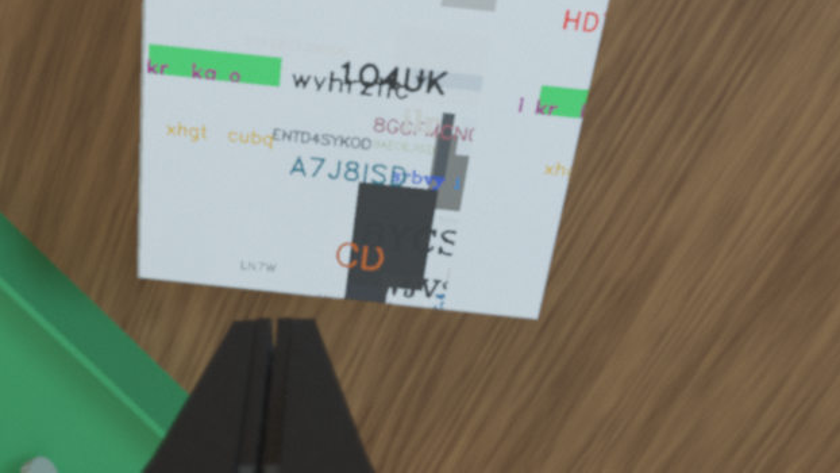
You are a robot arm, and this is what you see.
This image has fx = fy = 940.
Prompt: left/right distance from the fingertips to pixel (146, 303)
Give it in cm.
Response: 4.9 cm left or so.

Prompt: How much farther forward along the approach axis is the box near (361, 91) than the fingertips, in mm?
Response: 83 mm or so.

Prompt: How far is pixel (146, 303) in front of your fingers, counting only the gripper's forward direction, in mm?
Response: 140 mm in the pointing direction.

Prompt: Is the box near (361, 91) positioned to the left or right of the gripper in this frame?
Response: Pretty sure it's right.

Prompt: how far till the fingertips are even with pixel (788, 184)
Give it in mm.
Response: About 134 mm, forward only.

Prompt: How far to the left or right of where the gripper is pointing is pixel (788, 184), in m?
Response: That's 0.134 m right.

